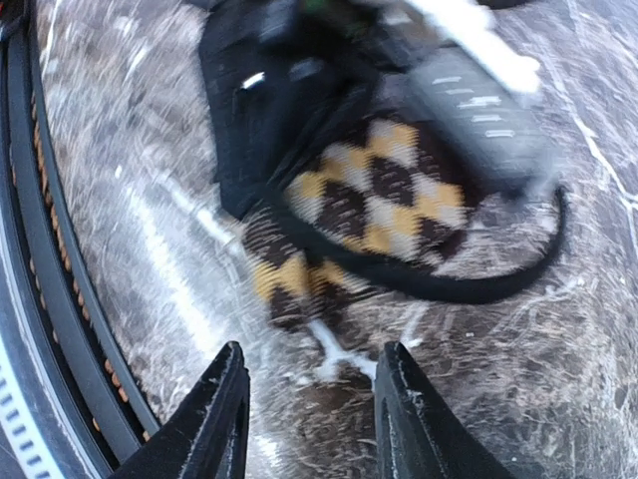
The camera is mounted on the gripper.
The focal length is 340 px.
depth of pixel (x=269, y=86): 109 mm
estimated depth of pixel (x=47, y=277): 167 mm
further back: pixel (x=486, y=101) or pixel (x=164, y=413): pixel (x=164, y=413)
